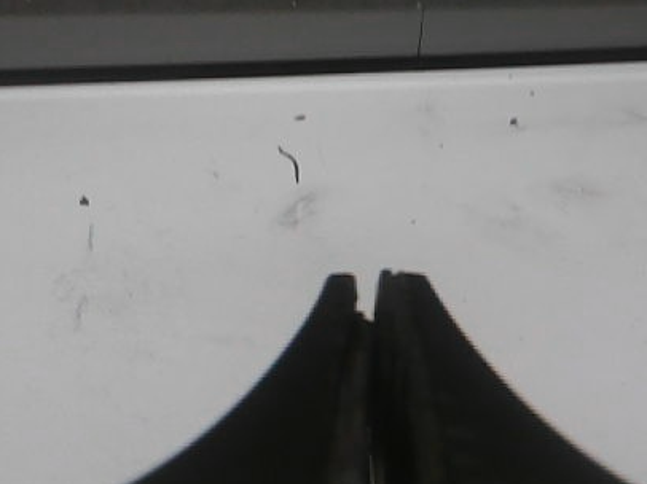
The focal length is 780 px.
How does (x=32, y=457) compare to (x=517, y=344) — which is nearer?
(x=32, y=457)

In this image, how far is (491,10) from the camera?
52.5cm

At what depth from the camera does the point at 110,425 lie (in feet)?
1.271

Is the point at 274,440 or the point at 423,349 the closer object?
the point at 274,440

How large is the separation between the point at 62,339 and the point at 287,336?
0.113m

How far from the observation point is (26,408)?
39.5 cm

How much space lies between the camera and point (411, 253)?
45.0 centimetres

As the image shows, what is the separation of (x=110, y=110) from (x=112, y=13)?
0.213 ft

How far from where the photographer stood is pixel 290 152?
19.98 inches

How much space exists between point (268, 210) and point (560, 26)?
0.254 m

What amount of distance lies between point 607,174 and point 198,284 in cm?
26.3

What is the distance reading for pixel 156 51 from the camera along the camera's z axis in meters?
0.543

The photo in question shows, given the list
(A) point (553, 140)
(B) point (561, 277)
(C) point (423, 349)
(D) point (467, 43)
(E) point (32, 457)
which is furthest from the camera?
(D) point (467, 43)

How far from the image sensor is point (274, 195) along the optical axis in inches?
19.00

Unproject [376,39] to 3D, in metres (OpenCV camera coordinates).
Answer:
(0.037, -0.144, 0.541)

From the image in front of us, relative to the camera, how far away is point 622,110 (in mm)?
530

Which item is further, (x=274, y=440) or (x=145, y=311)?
(x=145, y=311)

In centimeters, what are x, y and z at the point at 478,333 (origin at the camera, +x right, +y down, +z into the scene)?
(8.2, 4.8, 41.4)

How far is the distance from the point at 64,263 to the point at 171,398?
10.9 cm

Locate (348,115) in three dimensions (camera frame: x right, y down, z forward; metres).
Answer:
(0.017, -0.087, 0.530)

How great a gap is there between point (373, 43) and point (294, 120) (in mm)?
82

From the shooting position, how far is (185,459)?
0.074 metres

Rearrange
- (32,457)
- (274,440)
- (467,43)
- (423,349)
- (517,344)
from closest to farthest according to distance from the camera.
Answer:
(274,440) < (423,349) < (32,457) < (517,344) < (467,43)
